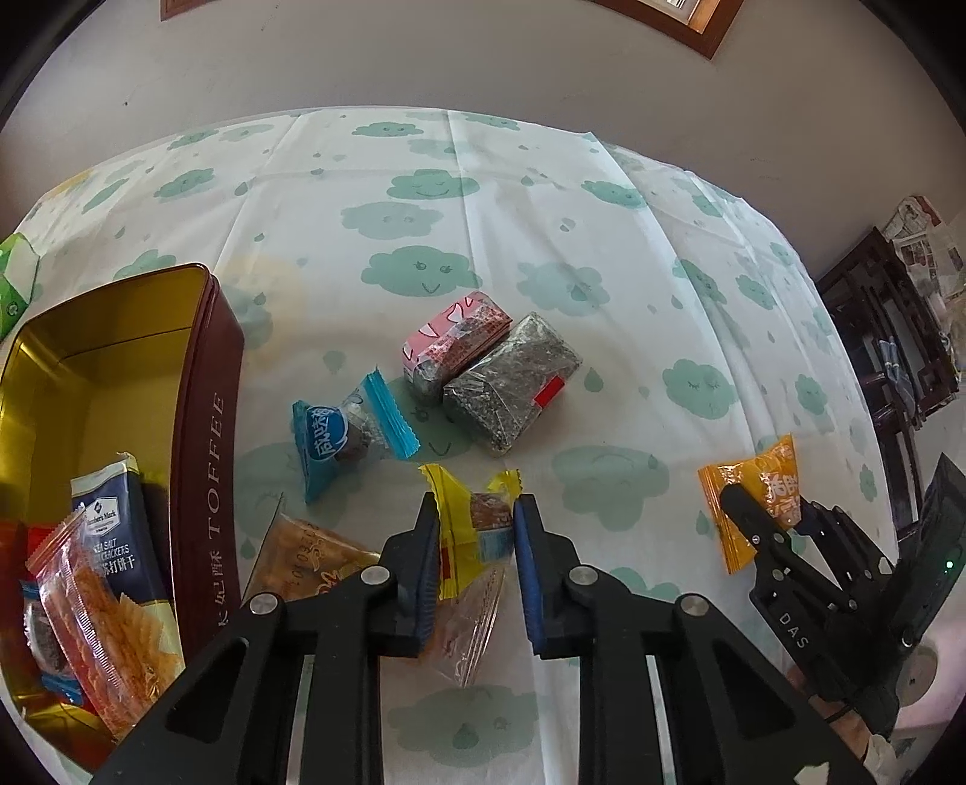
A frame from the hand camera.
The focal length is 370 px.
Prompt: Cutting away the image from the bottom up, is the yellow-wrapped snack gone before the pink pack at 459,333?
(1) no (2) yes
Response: 2

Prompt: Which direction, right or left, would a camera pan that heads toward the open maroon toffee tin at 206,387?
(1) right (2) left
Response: 2

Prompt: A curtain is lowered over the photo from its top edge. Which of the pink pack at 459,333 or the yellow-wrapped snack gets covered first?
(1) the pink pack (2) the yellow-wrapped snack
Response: 1

